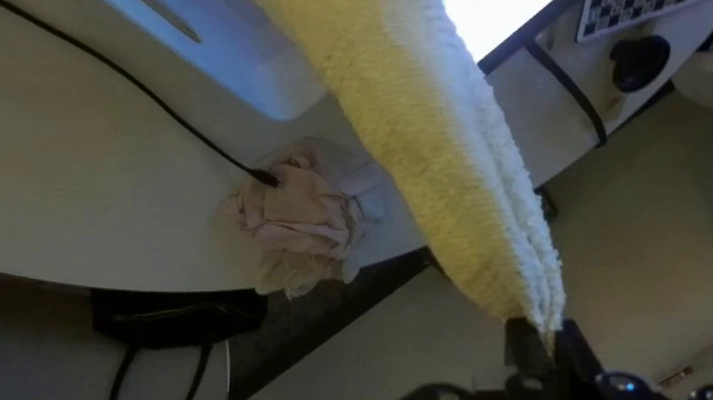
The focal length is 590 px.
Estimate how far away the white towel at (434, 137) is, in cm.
14.9
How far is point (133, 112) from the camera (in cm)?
69.7
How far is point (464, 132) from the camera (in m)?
0.148
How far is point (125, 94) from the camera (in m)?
0.675
